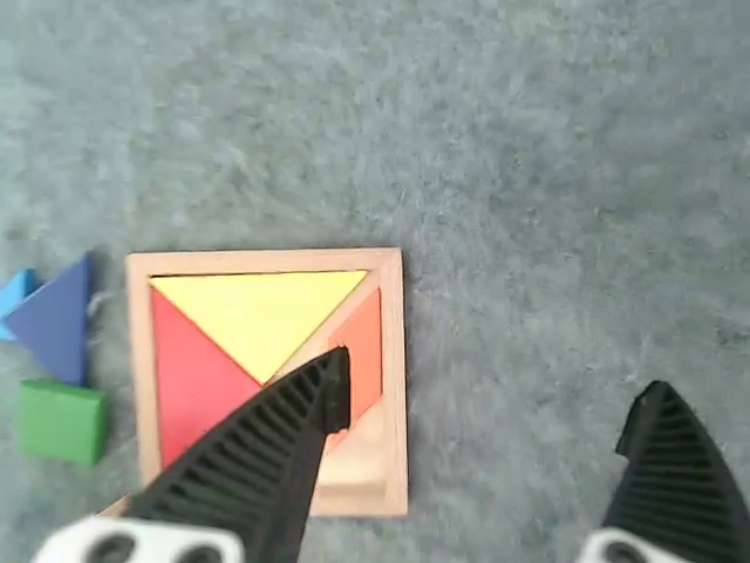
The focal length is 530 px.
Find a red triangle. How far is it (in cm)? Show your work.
Position in the image: (202, 386)
Edge pixels: (156, 377), (245, 372)
Apparent size = sqrt((245 - 156)**2 + (377 - 372)**2) = 89 px
Real size ~ 4.2 cm
Distance from the camera = focal length * real size / apparent size = 530 * 4.2 / 89 = 25.0 cm
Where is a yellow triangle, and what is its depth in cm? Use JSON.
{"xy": [259, 317], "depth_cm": 24.0}
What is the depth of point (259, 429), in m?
0.10
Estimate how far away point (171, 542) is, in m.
0.07
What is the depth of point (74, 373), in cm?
25.5
